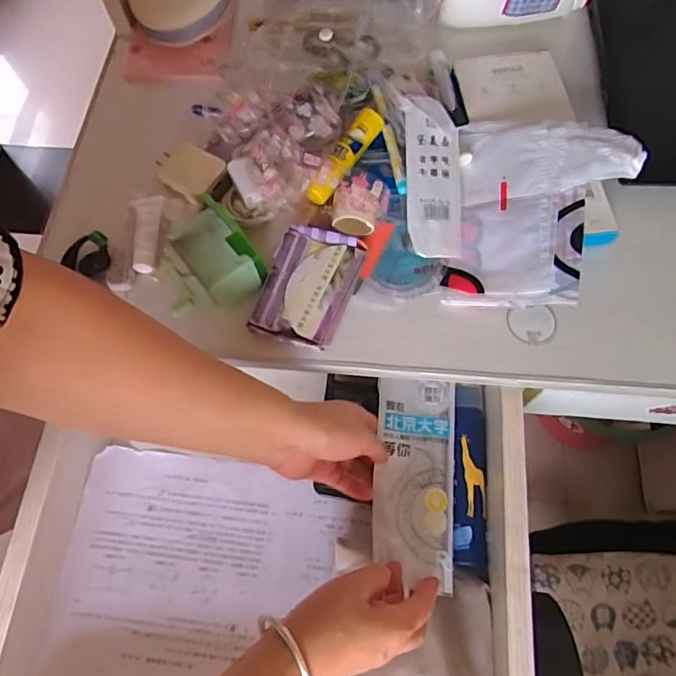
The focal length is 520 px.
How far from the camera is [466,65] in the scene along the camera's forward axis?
1.734ft

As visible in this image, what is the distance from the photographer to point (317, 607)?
0.347m

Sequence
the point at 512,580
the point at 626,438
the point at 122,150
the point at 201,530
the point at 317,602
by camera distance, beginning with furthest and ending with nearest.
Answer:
the point at 626,438
the point at 122,150
the point at 201,530
the point at 512,580
the point at 317,602

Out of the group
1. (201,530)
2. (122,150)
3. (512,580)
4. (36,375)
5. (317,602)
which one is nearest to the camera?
(36,375)

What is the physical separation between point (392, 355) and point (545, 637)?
13.67 inches

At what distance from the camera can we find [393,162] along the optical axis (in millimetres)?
476

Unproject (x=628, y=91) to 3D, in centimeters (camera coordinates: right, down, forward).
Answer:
(36.3, -30.8, 65.3)

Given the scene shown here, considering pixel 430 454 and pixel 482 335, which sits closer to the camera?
pixel 482 335

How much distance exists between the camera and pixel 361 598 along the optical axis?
1.171ft

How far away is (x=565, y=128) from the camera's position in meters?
0.444

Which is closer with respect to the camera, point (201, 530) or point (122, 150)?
point (201, 530)

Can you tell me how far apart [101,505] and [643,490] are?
103.8cm

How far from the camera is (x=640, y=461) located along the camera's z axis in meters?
1.078

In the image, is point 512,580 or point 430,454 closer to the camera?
point 512,580

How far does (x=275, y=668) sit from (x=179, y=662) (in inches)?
8.35

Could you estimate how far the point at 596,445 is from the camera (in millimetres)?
1118

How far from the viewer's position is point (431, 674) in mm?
417

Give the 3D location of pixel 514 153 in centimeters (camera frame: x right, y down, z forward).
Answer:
(15.4, -16.2, 45.7)

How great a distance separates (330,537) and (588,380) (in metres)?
0.279

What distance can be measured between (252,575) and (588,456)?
879 mm

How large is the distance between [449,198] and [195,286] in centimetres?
23.3

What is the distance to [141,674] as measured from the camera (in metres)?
0.470

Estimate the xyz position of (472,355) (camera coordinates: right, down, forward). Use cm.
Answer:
(11.0, 1.4, 42.9)
